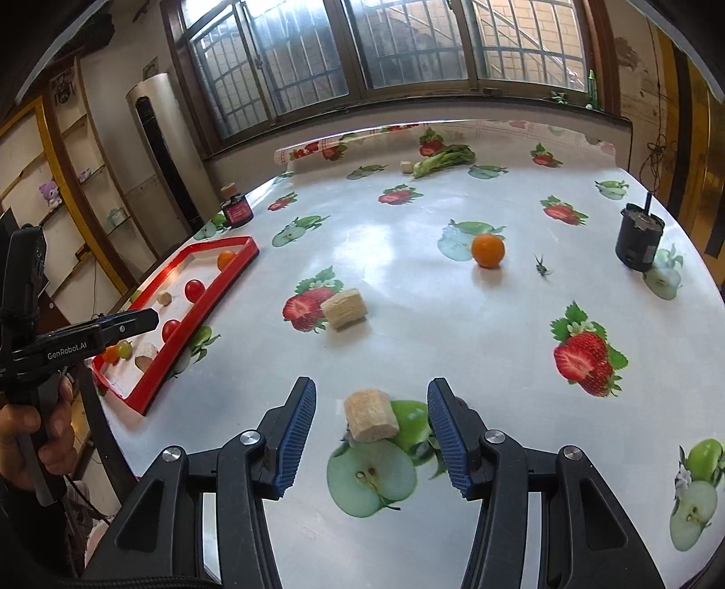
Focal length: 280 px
The z-distance from the camera to the spot at <397, 392> is 20 centimetres.
Of the pair the spot at <305, 253> and the spot at <438, 119>, the one farther out is the spot at <438, 119>.
The spot at <209, 186> is at a depth of 174 centimetres.
Measured from the camera, the spot at <379, 114> is 118 centimetres away.
Relative to the camera, the spot at <464, 539> sits at a depth of 12 centimetres.
The range from the camera to the spot at <490, 411> is 17 centimetres.
